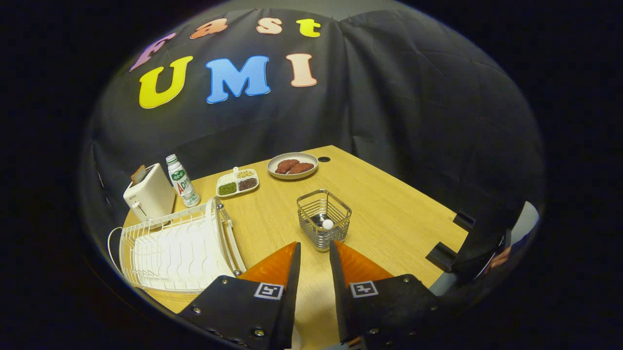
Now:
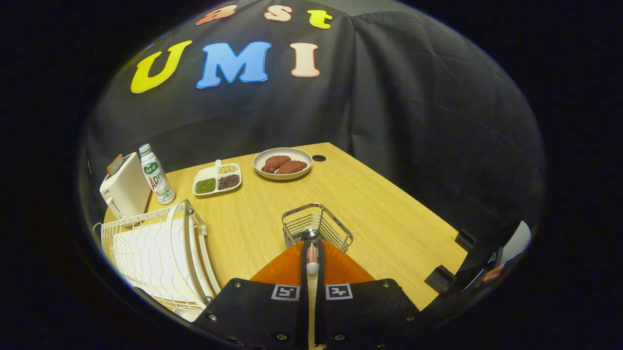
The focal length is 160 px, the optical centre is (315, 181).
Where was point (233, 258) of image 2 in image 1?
[257, 243]
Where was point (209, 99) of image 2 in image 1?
[220, 113]
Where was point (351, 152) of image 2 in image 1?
[354, 152]
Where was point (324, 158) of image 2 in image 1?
[329, 159]
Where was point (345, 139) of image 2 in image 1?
[348, 141]
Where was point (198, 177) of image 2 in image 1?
[219, 182]
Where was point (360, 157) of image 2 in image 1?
[362, 156]
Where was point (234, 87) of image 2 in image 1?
[241, 100]
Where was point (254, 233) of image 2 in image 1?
[274, 222]
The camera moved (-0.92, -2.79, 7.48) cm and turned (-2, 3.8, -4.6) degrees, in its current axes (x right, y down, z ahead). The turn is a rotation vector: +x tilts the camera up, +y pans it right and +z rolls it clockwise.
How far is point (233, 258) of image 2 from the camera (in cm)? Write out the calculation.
Same point in image 1: (257, 243)
Lens distortion: too large to triangulate
Estimated depth ≈ 23.2 cm
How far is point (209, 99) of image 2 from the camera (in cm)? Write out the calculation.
Same point in image 1: (220, 113)
Lens distortion: too large to triangulate
Estimated depth ≈ 48.5 cm
